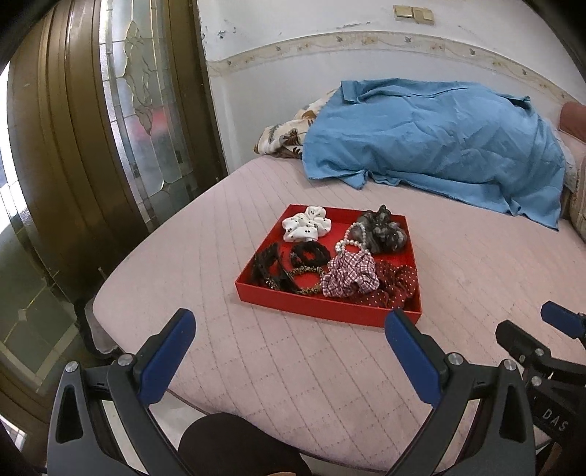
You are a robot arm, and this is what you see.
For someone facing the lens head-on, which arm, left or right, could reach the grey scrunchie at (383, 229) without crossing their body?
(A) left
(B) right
A
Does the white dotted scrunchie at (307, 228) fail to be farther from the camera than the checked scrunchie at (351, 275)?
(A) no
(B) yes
A
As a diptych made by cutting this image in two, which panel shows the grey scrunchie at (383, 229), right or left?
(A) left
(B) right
B
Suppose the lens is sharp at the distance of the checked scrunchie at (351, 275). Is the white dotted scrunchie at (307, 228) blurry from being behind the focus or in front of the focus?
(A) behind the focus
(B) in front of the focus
A
